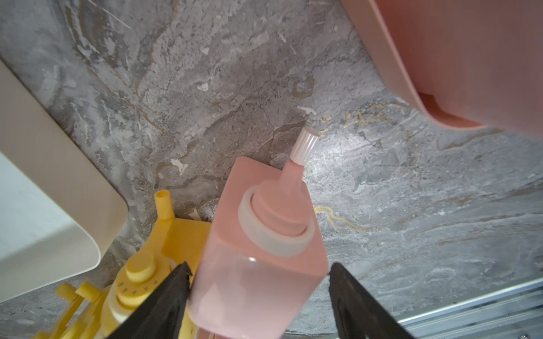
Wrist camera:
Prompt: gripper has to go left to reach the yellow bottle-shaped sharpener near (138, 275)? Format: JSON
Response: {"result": true}

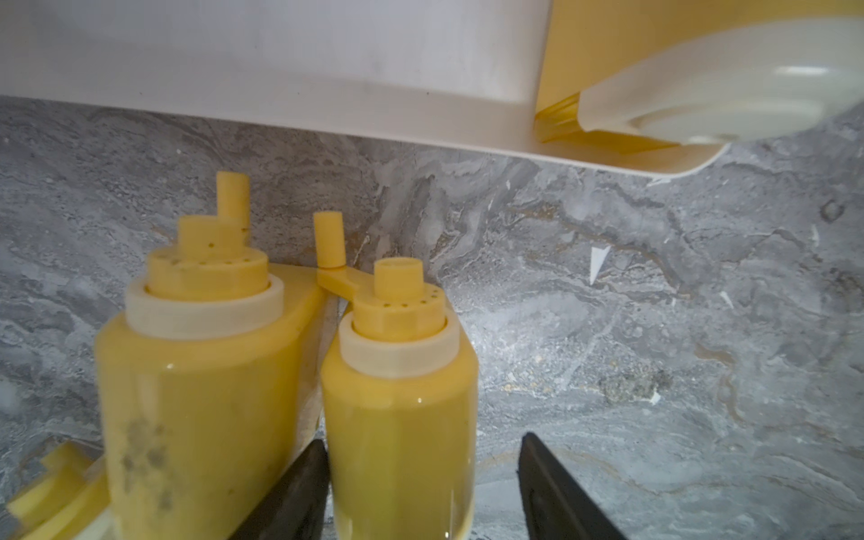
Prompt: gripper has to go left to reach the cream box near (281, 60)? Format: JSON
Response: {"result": true}

